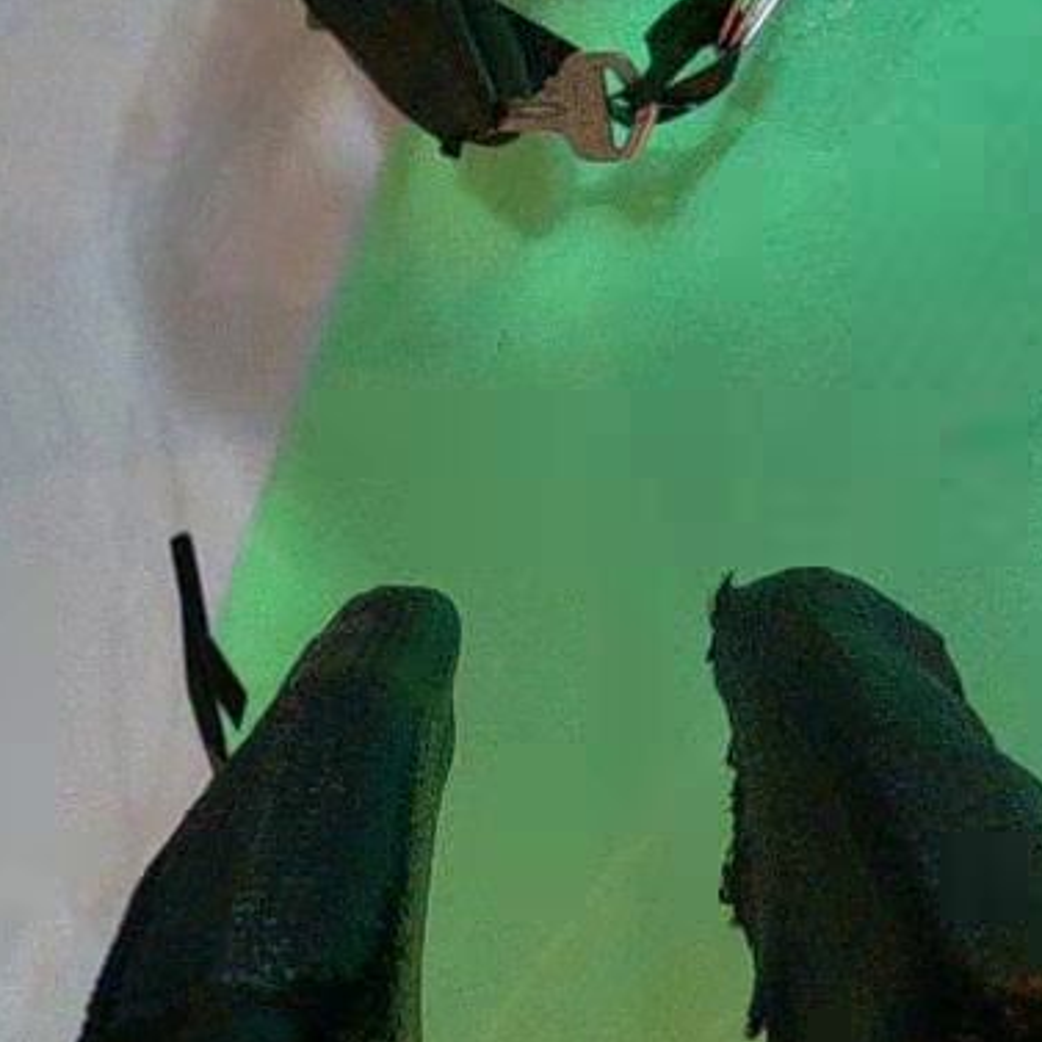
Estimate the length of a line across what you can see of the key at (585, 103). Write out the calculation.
Real size ≈ 1.9 cm
Edge pixels: (571, 145), (602, 54)
Size in pixels = √((602 − 571)² + (145 − 54)²) = 96 px
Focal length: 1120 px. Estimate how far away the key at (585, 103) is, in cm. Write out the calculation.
Depth = focal length × real size ÷ size in pixels = 1120 × 1.9 ÷ 96 = 22.2 cm
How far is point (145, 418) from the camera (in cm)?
42.2
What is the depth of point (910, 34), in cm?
19.6
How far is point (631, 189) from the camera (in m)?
0.24
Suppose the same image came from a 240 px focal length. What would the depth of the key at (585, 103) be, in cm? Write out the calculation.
Depth = focal length × real size ÷ size in pixels = 240 × 1.9 ÷ 96 = 4.8 cm
